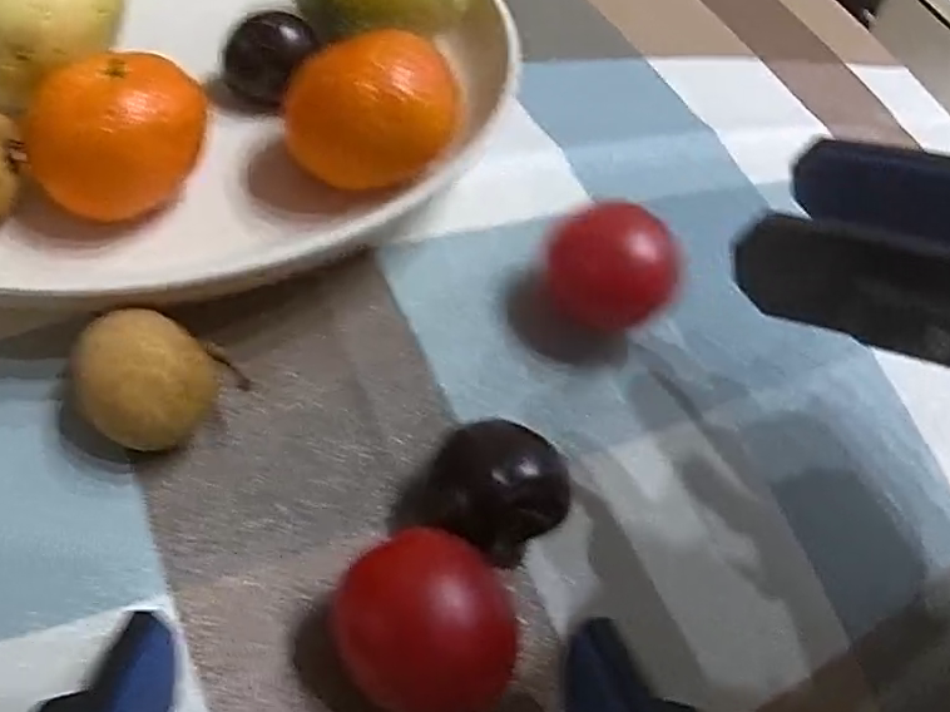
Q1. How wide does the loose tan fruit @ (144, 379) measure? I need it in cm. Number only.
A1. 2.8

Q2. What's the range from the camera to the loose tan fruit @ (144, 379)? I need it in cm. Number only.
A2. 12.8

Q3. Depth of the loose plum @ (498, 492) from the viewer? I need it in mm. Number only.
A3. 128

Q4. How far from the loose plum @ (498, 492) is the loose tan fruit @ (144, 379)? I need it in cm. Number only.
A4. 6.3

